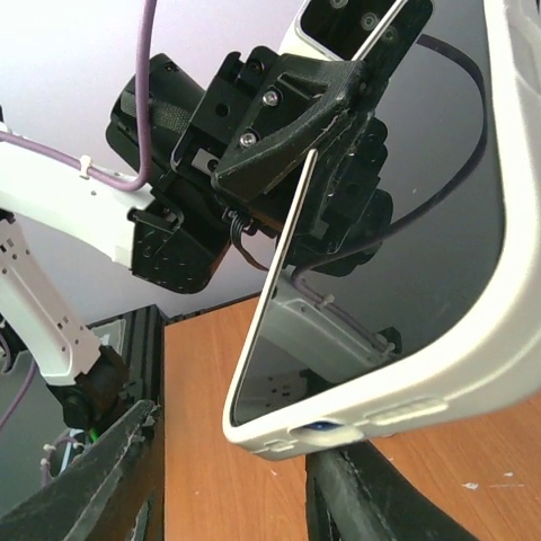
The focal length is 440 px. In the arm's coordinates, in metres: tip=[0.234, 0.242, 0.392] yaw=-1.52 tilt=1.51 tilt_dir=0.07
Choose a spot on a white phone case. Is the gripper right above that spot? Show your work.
White phone case: at (526, 329)
Going straight down, the gripper lands at: (238, 418)
Gap right in the picture ≈ 0.041 m
Gap up in the picture ≈ -0.029 m, ignoring height (the point only appears above the landing spot because of the viewpoint)
Picture right, in the arm's axes = (cos(yaw), sin(yaw)) = (cos(-1.52), sin(-1.52)) = (0.051, -0.999)
Picture up, in the arm's axes = (-sin(yaw), cos(yaw)) = (0.999, 0.051)
Move = gap right · picture right + gap up · picture up = 0.041 · (0.051, -0.999) + (-0.029) · (0.999, 0.051) = (-0.027, -0.042) m
Target = tip + move = (0.234, 0.242) + (-0.027, -0.042) = (0.207, 0.200) m
Length of the move = √((-0.027)² + (-0.042)²) = 0.050 m
Lined up (within 0.02 m)? 0.050 ≥ 0.02, so no
